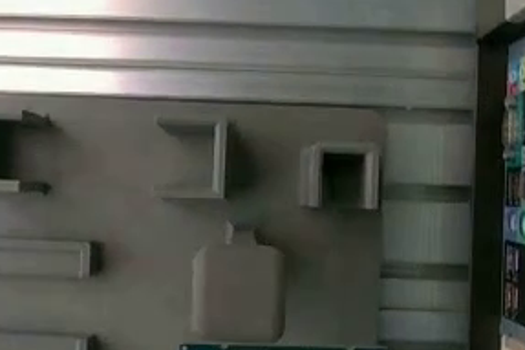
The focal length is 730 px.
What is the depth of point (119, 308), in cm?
36.7
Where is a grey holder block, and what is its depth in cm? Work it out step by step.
Location: (341, 169)
Edge pixels: (300, 175), (379, 175)
Apparent size = 379 - 300 = 79 px
True size ~ 3.5 cm
Distance from the camera = focal length * true size / apparent size = 730 * 3.5 / 79 = 32.3 cm
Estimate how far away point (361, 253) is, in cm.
36.7
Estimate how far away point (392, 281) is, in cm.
37.1
